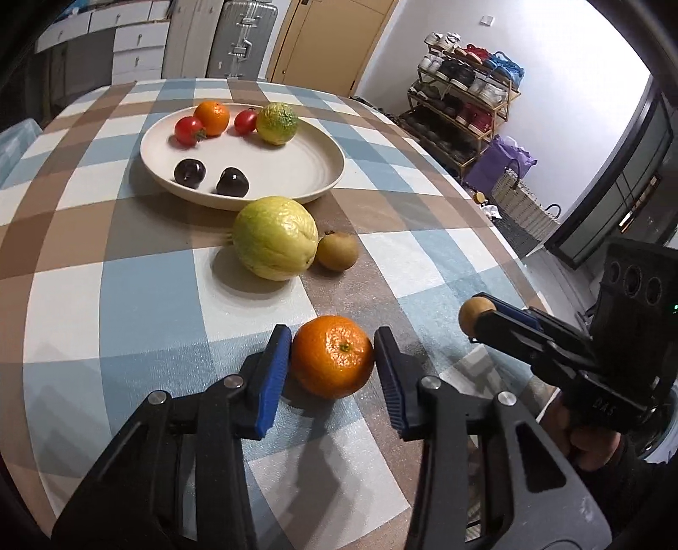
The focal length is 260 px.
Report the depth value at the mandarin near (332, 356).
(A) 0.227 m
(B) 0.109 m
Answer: (B) 0.109 m
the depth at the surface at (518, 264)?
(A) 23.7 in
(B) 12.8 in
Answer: (B) 12.8 in
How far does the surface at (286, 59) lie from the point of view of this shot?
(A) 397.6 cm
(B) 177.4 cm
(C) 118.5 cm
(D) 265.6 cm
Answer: (B) 177.4 cm
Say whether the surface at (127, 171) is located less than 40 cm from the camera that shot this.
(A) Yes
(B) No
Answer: (A) Yes
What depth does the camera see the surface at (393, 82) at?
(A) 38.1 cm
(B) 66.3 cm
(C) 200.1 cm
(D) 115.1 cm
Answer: (C) 200.1 cm
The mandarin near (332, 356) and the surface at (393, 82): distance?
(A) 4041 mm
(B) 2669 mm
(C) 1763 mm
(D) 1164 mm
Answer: (B) 2669 mm
